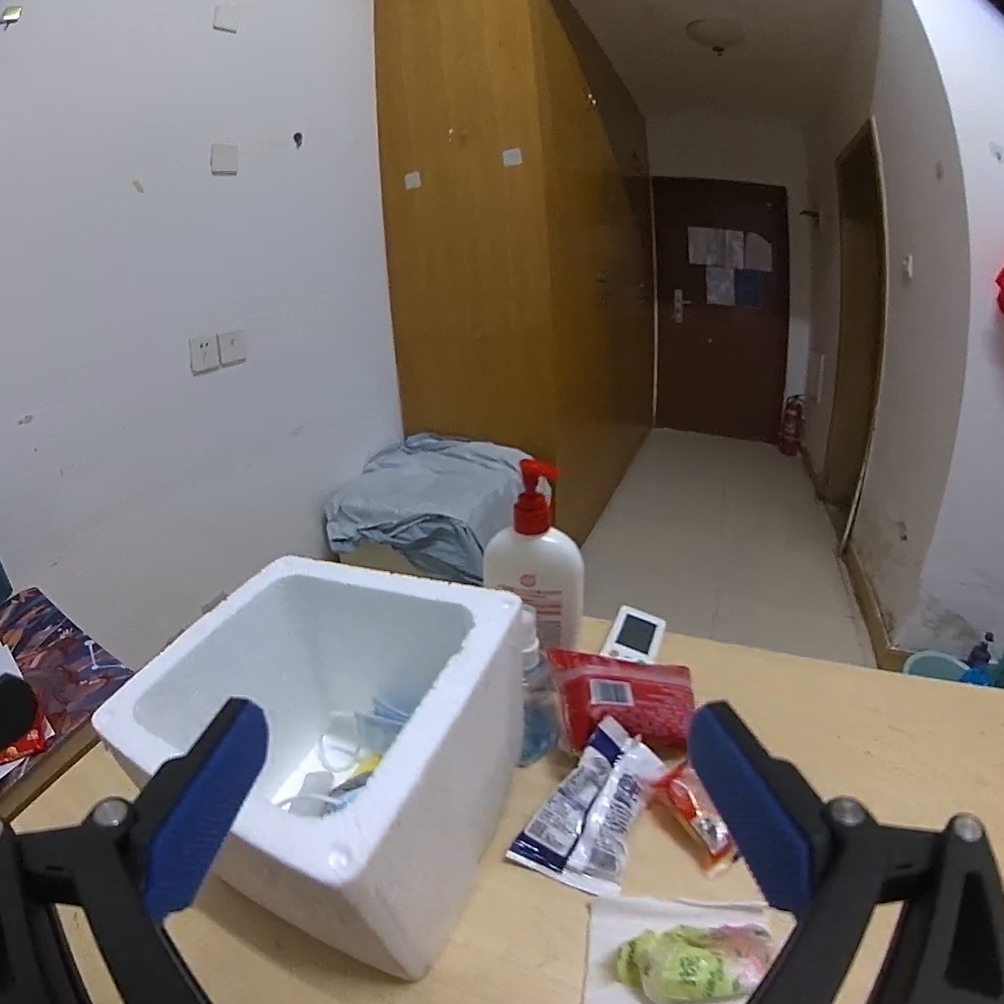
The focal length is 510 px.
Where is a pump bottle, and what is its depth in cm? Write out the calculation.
Location: (536, 573)
Opposite edges: (484, 553), (581, 553)
Apparent size = 581 - 484 = 97 px
Physical size ≈ 7.4 cm
Depth = focal length · physical size / apparent size = 510 · 7.4 / 97 = 38.9 cm
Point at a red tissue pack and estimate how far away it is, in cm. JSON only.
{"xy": [621, 694], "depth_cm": 34.1}
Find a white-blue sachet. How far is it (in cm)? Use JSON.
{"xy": [597, 809], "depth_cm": 29.6}
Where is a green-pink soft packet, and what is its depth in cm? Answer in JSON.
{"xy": [695, 959], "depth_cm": 18.8}
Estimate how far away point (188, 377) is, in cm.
101.4
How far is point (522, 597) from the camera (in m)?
0.388
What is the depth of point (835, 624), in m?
1.568
